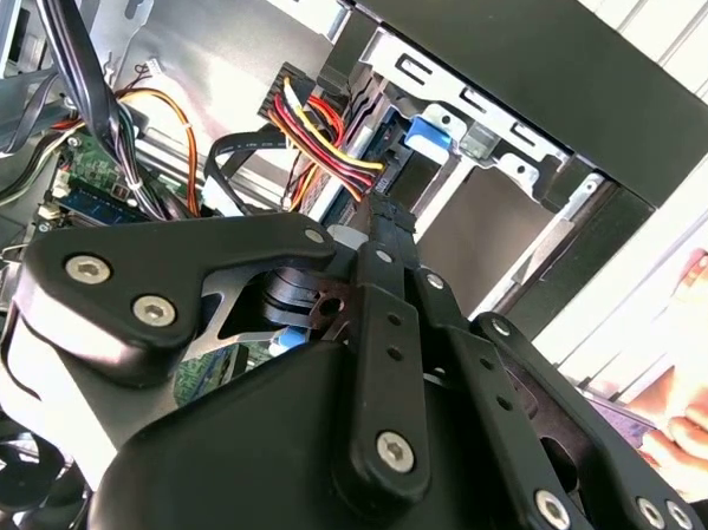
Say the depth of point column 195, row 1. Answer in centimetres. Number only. 28.4
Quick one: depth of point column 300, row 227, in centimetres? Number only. 11.6
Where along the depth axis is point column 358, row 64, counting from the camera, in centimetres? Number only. 15.1
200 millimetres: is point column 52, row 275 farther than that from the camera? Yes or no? No.
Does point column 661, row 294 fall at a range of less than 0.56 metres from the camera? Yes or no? Yes.
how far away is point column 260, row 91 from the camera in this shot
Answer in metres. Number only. 0.311
